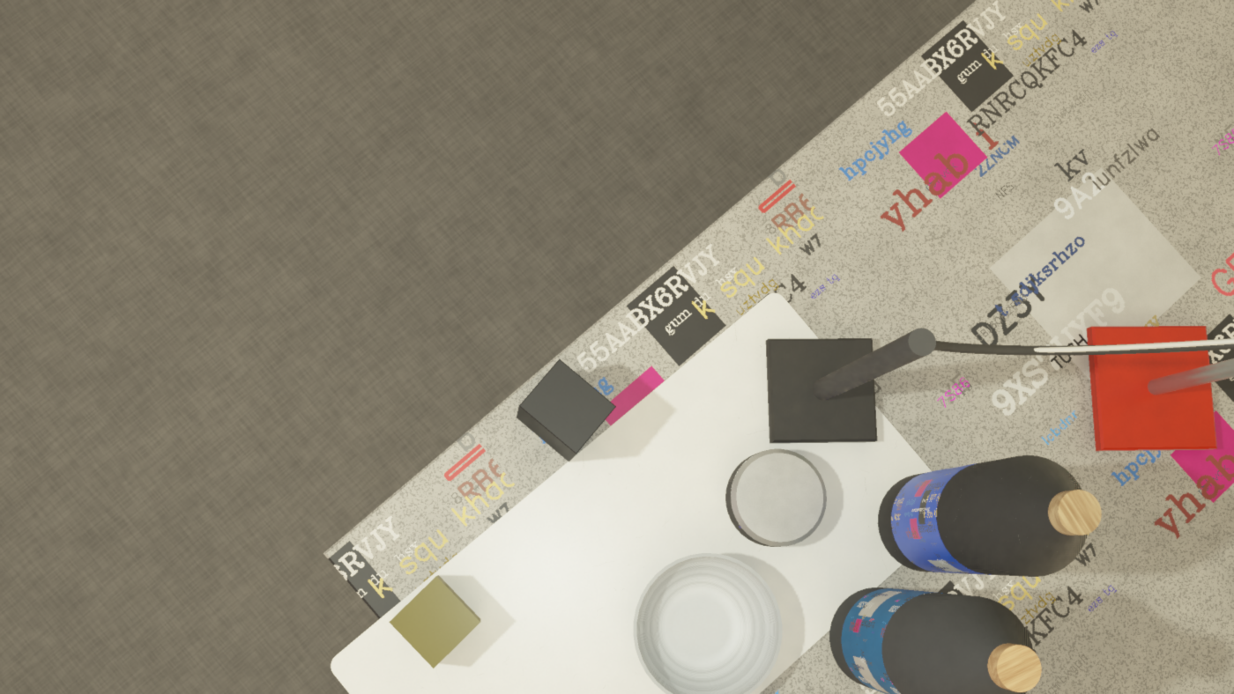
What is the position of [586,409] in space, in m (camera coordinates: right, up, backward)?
(-0.025, -0.052, -1.061)

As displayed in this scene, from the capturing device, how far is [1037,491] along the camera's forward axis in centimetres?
90.0

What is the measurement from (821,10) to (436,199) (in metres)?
0.648

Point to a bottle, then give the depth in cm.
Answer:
(989,519), 92.6 cm

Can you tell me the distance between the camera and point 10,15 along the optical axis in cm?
183.1

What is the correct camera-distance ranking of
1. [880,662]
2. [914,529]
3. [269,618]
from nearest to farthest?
1. [880,662]
2. [914,529]
3. [269,618]

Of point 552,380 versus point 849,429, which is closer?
point 552,380

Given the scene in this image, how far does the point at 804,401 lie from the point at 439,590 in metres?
0.361

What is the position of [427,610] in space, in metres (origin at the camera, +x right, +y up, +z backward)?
(-0.155, -0.217, -1.065)

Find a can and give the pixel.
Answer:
[776,498]

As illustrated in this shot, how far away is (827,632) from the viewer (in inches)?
45.24

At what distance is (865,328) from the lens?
1.196m

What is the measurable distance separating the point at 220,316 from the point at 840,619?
103.8 centimetres

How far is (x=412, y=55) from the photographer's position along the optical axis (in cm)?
188.1

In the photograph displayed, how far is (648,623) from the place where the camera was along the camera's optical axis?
3.673 feet

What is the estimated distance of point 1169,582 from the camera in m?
1.187

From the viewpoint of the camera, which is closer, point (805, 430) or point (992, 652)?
point (992, 652)

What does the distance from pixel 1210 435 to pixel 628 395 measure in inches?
21.20

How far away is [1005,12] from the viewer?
4.132 feet
